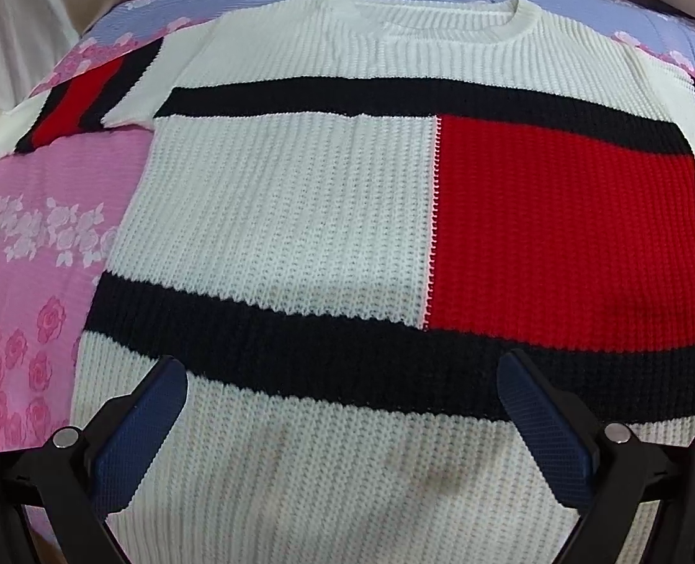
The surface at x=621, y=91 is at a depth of 0.25 metres.
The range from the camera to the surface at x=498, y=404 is 0.17 metres.
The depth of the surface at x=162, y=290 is 0.22 metres.
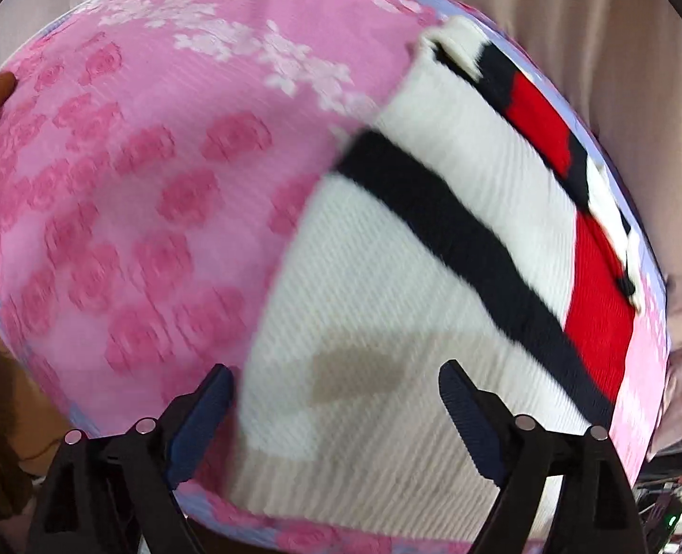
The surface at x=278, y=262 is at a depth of 0.14 metres.
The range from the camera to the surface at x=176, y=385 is 0.11 metres.
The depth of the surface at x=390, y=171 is 0.16 metres.
